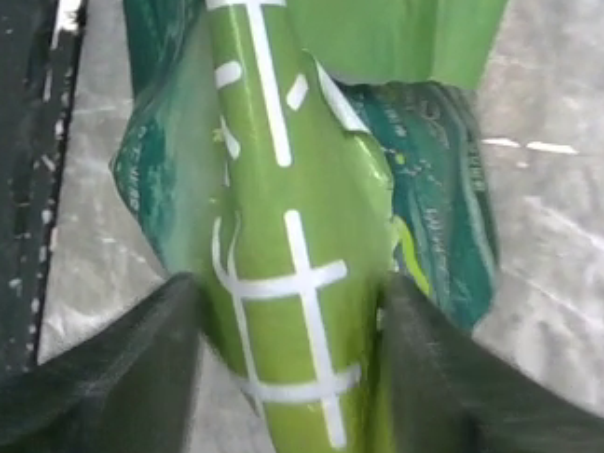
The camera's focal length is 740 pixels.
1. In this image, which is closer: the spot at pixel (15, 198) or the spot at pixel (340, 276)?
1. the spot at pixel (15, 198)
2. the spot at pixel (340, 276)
2. the spot at pixel (340, 276)
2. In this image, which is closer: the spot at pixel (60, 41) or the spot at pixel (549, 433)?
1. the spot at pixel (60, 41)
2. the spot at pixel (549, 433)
2. the spot at pixel (549, 433)
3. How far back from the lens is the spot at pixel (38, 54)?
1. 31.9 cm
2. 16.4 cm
1. 31.9 cm
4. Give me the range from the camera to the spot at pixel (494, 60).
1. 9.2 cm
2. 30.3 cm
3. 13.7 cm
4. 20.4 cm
2. 30.3 cm
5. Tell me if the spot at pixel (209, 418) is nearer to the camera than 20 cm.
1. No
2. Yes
1. No
